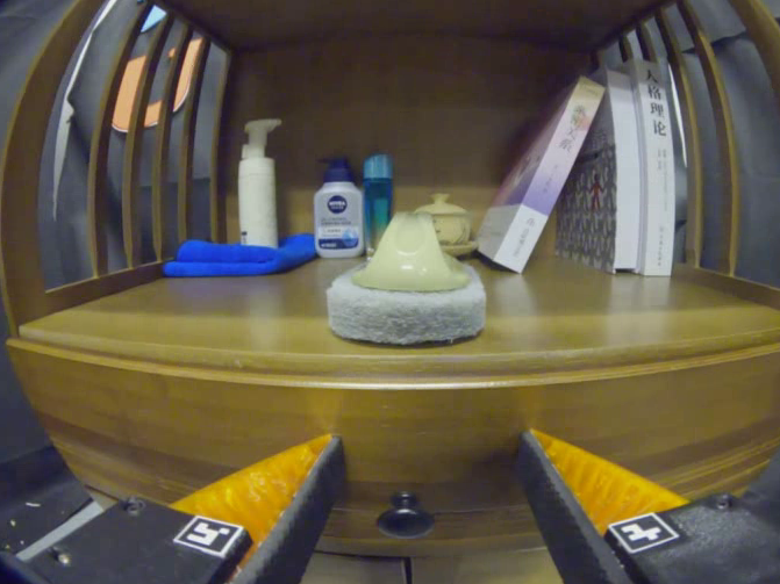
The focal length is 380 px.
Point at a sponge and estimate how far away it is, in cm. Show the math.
Position in the image: (402, 318)
Edges: (328, 308), (485, 303)
Size in pixels = √((485 − 328)² + (308 − 303)²) = 157 px
True size ≈ 6.9 cm
Depth = focal length × true size / size in pixels = 380 × 6.9 / 157 = 16.7 cm
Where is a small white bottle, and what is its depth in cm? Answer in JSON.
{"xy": [341, 199], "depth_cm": 42.0}
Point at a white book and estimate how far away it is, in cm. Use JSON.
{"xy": [651, 88], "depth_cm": 27.2}
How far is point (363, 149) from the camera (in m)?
0.448
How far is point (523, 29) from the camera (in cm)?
36.8
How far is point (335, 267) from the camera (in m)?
0.373
